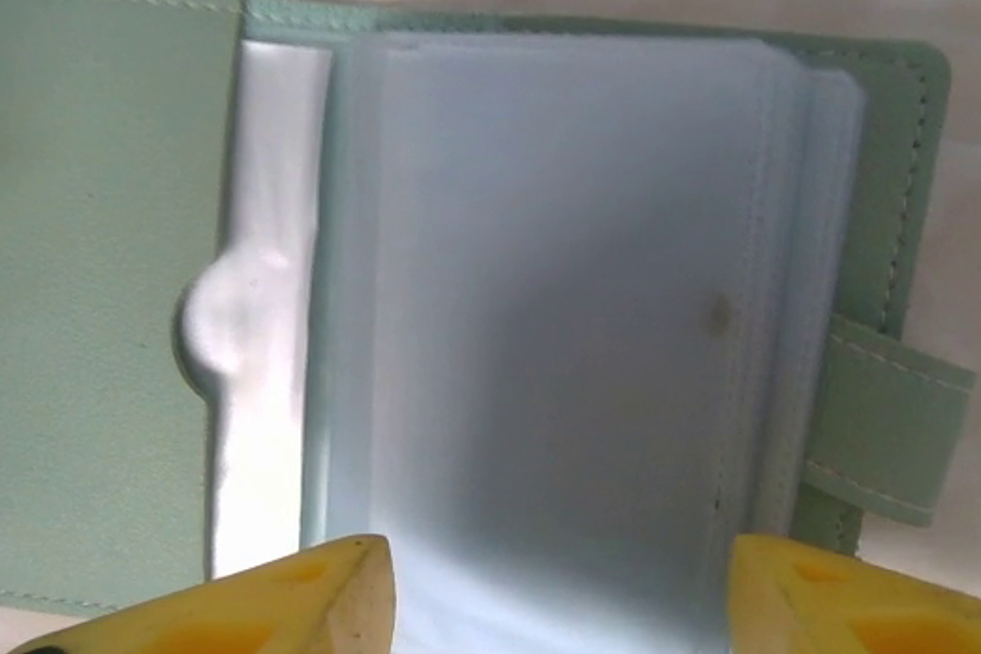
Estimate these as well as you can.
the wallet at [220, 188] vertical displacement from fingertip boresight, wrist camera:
up by 0.036 meters
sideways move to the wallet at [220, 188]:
left by 0.055 meters
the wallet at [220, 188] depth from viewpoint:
0.119 meters
